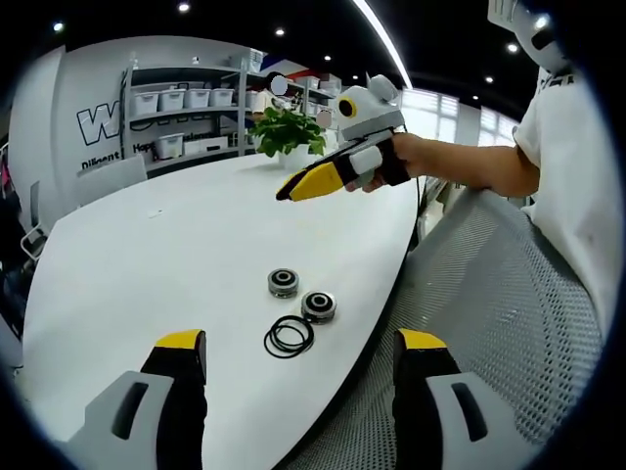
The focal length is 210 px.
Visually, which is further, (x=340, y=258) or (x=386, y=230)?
(x=386, y=230)

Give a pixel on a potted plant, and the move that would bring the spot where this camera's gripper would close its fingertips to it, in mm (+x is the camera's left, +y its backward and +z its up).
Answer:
(289, 128), offset (98, -710, 545)

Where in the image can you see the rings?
[289, 338]

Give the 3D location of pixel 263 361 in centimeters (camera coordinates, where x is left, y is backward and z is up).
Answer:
(4.7, -18.0, -12.5)

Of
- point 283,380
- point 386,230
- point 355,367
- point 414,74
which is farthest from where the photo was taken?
point 414,74

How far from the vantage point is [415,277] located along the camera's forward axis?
29.8 centimetres

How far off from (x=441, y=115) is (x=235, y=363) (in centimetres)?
617.6

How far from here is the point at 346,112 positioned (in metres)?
0.218

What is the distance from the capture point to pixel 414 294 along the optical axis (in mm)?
267

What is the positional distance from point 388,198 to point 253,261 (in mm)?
525

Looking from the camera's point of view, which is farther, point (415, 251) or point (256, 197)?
point (256, 197)

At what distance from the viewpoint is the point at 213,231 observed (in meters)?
0.403

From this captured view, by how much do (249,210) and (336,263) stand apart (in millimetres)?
286

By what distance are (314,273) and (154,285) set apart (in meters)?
0.257

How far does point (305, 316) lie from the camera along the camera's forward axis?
0.231 metres

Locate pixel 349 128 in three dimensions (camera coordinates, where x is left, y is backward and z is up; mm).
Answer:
(-50, -236, 140)

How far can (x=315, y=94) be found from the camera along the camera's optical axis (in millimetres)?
3571

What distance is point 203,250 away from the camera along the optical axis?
343mm

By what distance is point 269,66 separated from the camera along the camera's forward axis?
2.865 metres
